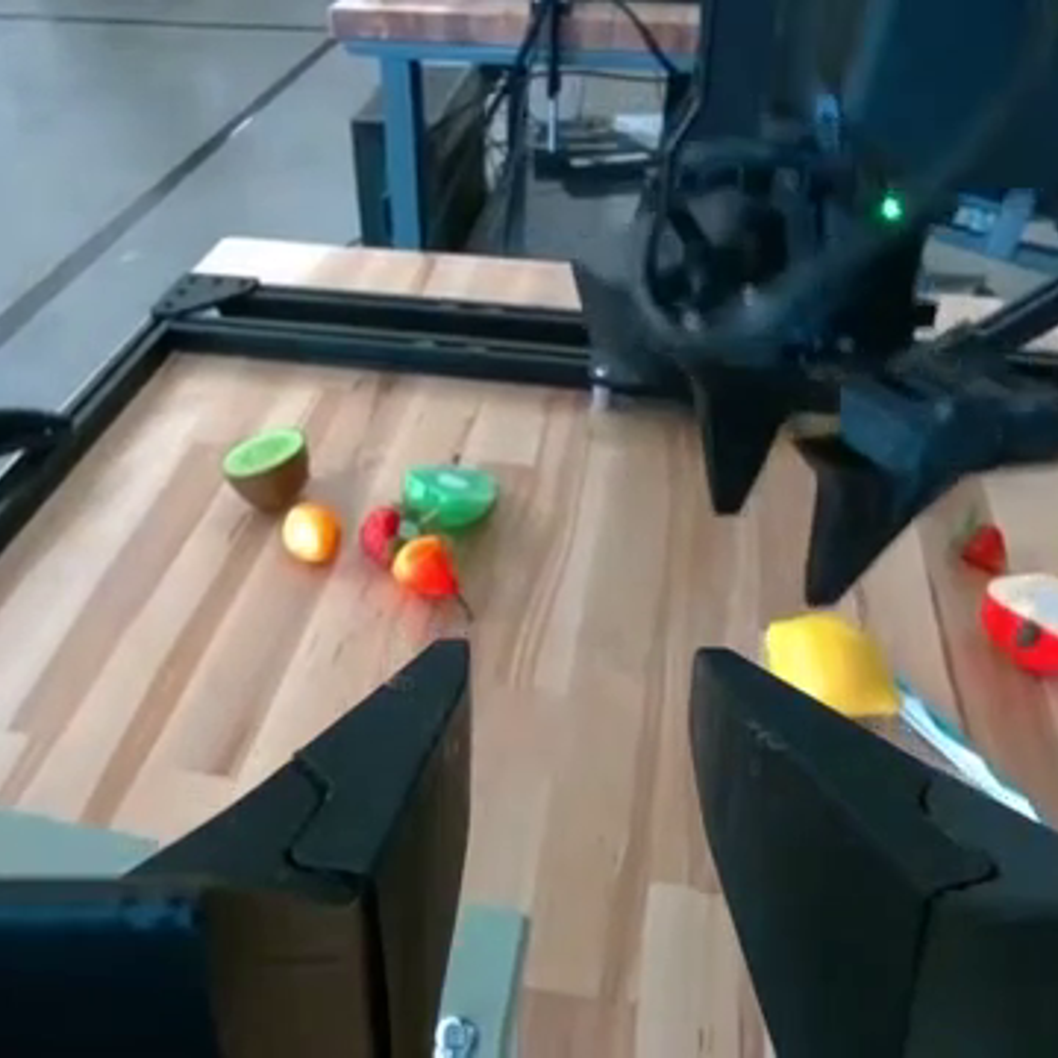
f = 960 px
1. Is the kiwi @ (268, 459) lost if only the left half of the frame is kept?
no
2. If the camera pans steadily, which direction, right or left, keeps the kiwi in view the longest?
left
